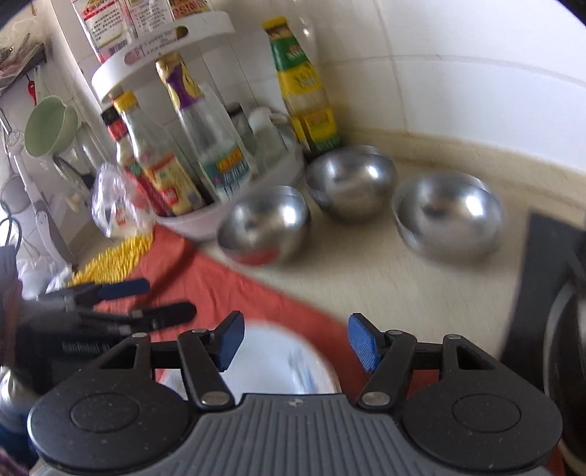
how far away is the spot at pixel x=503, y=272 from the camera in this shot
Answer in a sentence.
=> The scene depth at the spot at pixel x=503, y=272 is 21 cm.
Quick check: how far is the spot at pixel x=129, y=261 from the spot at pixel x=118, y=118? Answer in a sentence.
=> Between the spot at pixel x=129, y=261 and the spot at pixel x=118, y=118, the distance is 25 cm.
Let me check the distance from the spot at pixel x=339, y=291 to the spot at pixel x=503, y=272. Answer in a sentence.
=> The distance separating the spot at pixel x=339, y=291 and the spot at pixel x=503, y=272 is roughly 17 cm.
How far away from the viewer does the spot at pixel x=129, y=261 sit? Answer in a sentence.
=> Looking through the camera, the spot at pixel x=129, y=261 is about 43 cm away.
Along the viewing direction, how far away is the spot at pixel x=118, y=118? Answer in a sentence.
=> From the viewpoint of this photo, the spot at pixel x=118, y=118 is 31 cm away.
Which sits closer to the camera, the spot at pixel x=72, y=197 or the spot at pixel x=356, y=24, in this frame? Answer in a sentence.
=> Depth-wise, of the spot at pixel x=72, y=197 and the spot at pixel x=356, y=24, the nearer is the spot at pixel x=356, y=24.
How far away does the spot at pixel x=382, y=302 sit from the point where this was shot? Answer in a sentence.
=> The distance between the lens and the spot at pixel x=382, y=302 is 24 cm.
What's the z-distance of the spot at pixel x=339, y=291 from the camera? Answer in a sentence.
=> From where the picture was taken, the spot at pixel x=339, y=291 is about 27 cm away.
